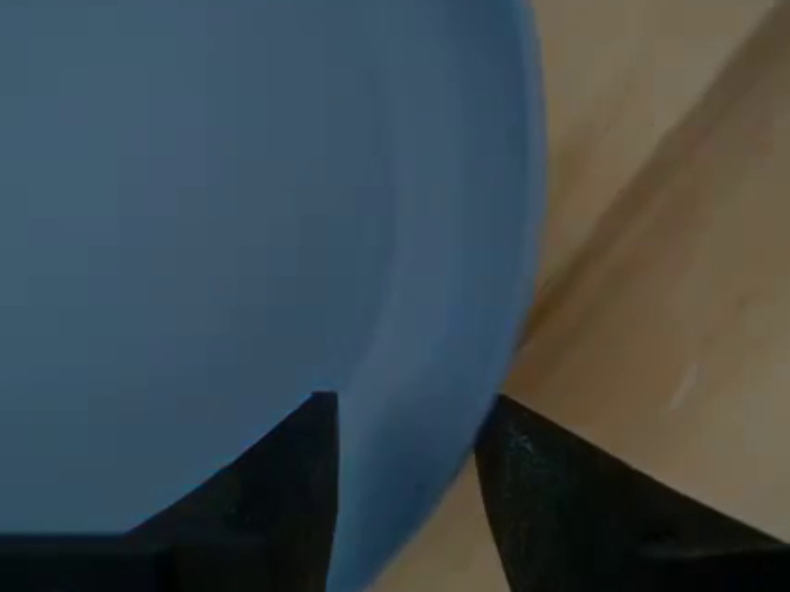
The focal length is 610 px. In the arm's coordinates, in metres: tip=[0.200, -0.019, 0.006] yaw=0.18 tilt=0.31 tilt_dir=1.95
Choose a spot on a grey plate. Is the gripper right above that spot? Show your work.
Grey plate: pixel (151, 198)
Spot straight below the gripper: (415, 424)
Gap right in the picture ≈ -0.053 m
Gap up in the picture ≈ 0.043 m
Picture right, in the arm's axes = (cos(yaw), sin(yaw)) = (cos(0.18), sin(0.18)) = (0.984, 0.179)
Picture up, in the arm's axes = (-sin(yaw), cos(yaw)) = (-0.179, 0.984)
Move = gap right * picture right + gap up * picture up = -0.053 * (0.984, 0.179) + 0.043 * (-0.179, 0.984) = (-0.060, 0.033) m
Goal = tip + move = (0.200, -0.019) + (-0.060, 0.033) = (0.140, 0.014) m
Distance to move = sqrt((-0.060)^2 + 0.033^2) = 0.068 m
Lined up (within 0.02 m)? 0.068 >= 0.02, so no
